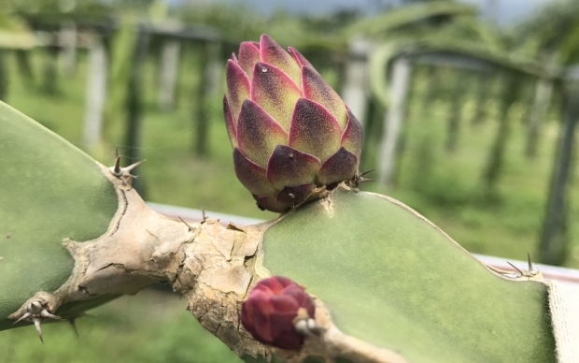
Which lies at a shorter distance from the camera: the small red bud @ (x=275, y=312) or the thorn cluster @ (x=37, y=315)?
small red bud
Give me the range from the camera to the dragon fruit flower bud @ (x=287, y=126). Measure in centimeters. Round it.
20
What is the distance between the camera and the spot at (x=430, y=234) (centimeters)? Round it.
20
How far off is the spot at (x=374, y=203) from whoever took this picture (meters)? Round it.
0.20
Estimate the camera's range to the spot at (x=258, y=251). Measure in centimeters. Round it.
20
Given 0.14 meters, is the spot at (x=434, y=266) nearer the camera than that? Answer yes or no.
No.
